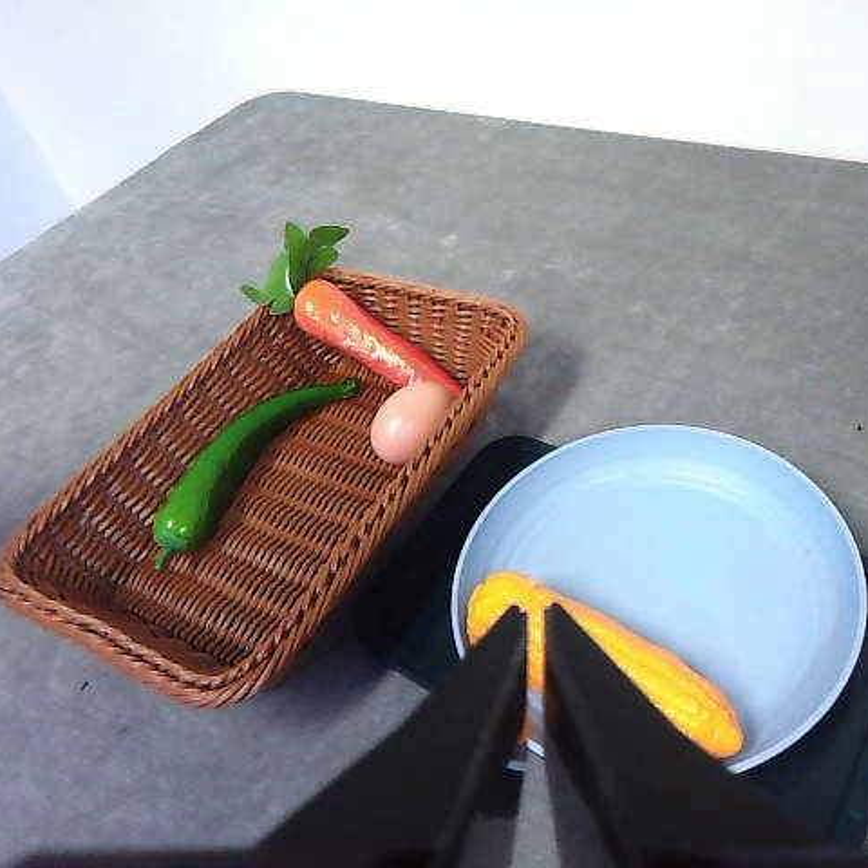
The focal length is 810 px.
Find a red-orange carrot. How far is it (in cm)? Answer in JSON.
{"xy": [373, 335], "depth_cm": 53.5}
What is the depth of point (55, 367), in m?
0.66
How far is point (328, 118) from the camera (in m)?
0.92
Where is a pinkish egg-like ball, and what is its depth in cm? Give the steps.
Location: (411, 422)
Edges: (378, 457), (437, 384)
Size in pixels = √((437 - 378)² + (457 - 384)²) = 94 px
True size ≈ 5.6 cm
Depth = focal length × true size / size in pixels = 810 × 5.6 / 94 = 48.3 cm
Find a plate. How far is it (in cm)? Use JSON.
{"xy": [680, 563], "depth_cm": 43.1}
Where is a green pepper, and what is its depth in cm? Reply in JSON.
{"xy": [235, 467], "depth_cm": 50.0}
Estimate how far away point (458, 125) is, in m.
0.85
